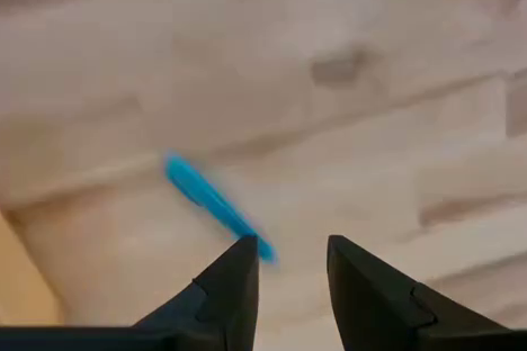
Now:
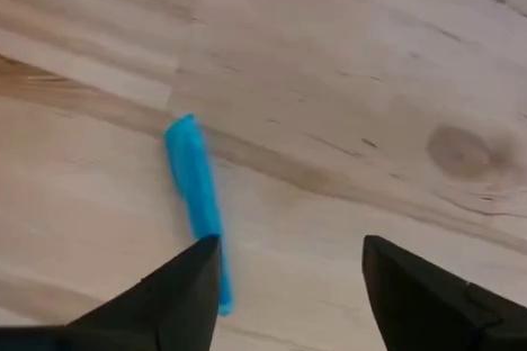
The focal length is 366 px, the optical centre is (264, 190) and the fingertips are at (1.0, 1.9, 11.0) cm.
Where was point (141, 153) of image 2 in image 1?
[164, 198]
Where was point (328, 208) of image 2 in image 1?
[289, 155]
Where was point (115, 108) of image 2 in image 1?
[132, 183]
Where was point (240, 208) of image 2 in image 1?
[240, 190]
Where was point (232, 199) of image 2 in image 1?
[235, 187]
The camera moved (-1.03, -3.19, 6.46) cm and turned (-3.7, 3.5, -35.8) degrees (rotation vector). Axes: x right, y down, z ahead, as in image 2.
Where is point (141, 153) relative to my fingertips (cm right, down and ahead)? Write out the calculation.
In image 1: (164, 198)
Lens distortion: small
With the camera's turn undone = (164, 198) rotated by (3.7, -3.5, 35.8) degrees = (162, 107)
Parallax in y = 107 - 153 = -46 px
Pixels from centre = 107 - 190 = -83 px
Depth = (focal length · move down - pixels from centre · move ahead) / parallax = (366 · (-3.19) - (-83) · 6.46) / (-46) = (-1167.54 - (-536.18)) / (-46) = -631.36 / (-46) = 13.7 cm
Right of the camera = (x - centre x) · depth / focal length = (141 - 264) · 13.7 / 366 = -4.6 cm
Down from the camera = (y - centre y) · depth / focal length = (153 - 190) · 13.7 / 366 = -1.4 cm
From the fingertips = (right, down, depth) - fingertips = (-4.6, -1.4, 13.7) - (1.0, 1.9, 11.0) = (-5.6, -3.3, 2.7) cm
Between the fingers? no
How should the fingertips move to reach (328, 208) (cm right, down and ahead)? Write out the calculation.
In image 1: (289, 155)
Lens distortion: small
With the camera's turn undone = (289, 155) rotated by (3.7, -3.5, 35.8) degrees = (291, 147)
Parallax in y = 147 - 208 = -61 px
Pixels from centre = 147 - 190 = -43 px
Depth = (focal length · move down - pixels from centre · move ahead) / parallax = (366 · (-3.19) - (-43) · 6.46) / (-61) = (-1167.54 - (-277.78)) / (-61) = -889.76 / (-61) = 14.6 cm
Right of the camera = (x - centre x) · depth / focal length = (328 - 264) · 14.6 / 366 = 2.6 cm
Down from the camera = (y - centre y) · depth / focal length = (208 - 190) · 14.6 / 366 = 0.7 cm
From the fingertips = (right, down, depth) - fingertips = (2.6, 0.7, 14.6) - (1.0, 1.9, 11.0) = (1.6, -1.2, 3.6) cm
Between the fingers? no
